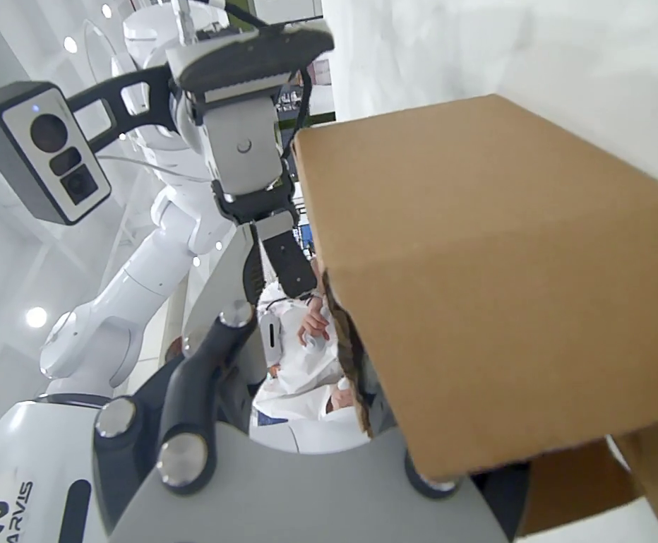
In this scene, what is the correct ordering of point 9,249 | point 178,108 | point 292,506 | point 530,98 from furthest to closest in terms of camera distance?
point 9,249, point 178,108, point 530,98, point 292,506

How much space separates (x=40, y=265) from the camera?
4.226 meters

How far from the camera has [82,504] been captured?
37.4cm

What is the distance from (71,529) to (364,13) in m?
0.575

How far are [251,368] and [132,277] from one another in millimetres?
536

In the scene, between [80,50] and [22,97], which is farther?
[80,50]

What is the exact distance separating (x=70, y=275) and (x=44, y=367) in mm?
5192

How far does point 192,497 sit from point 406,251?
0.057m

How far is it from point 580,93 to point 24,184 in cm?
22.8

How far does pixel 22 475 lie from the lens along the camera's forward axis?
0.360 meters

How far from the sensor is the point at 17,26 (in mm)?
3495

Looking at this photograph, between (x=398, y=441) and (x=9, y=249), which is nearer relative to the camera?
(x=398, y=441)

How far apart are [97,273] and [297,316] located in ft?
17.174

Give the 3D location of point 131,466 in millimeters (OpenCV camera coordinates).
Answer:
(-38, 37, 67)

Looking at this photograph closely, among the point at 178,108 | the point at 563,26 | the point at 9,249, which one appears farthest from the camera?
the point at 9,249

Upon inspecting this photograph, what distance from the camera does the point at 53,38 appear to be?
13.025ft

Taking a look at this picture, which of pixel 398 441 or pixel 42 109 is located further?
pixel 42 109

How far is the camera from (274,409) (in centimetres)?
107.2

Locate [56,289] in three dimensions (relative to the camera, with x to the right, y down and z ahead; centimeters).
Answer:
(-367.8, 24.6, 443.1)

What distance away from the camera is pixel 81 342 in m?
0.507

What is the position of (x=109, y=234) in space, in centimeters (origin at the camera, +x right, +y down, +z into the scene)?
(-349.1, -58.4, 519.3)

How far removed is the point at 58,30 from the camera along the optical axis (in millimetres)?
4028

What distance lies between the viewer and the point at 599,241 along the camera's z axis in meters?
0.066
